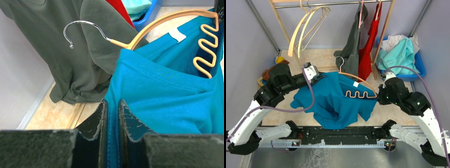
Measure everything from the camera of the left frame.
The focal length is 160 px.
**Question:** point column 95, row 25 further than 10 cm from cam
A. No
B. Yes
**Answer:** B

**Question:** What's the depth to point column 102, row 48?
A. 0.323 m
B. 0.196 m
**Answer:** A

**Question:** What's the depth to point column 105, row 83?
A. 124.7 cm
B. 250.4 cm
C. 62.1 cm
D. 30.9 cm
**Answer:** C

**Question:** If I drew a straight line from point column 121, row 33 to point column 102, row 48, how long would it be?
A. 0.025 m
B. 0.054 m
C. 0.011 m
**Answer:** B

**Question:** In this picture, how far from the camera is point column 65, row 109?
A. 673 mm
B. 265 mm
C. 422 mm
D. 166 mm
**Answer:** A

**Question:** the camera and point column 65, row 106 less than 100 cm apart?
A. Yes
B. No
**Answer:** A

